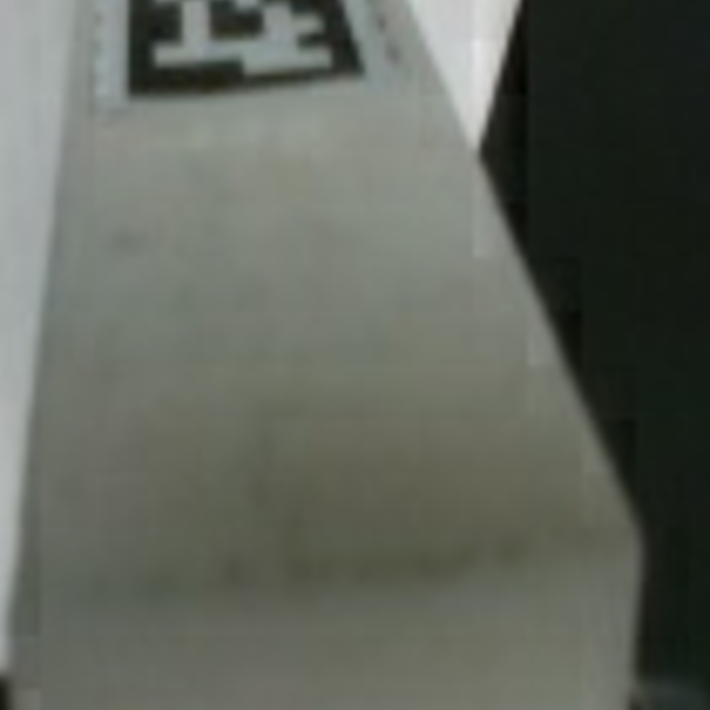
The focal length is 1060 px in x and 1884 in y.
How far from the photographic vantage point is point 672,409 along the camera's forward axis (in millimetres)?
227

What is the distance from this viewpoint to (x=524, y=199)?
0.687 ft

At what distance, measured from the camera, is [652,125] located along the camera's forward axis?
21.2 cm

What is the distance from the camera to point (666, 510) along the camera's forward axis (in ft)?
0.76

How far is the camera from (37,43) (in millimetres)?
180

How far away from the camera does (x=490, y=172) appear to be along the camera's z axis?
20.7 cm

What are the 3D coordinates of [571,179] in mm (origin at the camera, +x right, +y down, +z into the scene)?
(41, -19, 211)

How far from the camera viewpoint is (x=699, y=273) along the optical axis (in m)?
0.22

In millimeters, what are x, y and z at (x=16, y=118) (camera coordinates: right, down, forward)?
(-60, -23, 182)

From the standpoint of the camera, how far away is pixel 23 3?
0.585ft

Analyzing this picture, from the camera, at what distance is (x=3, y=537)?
0.652 ft
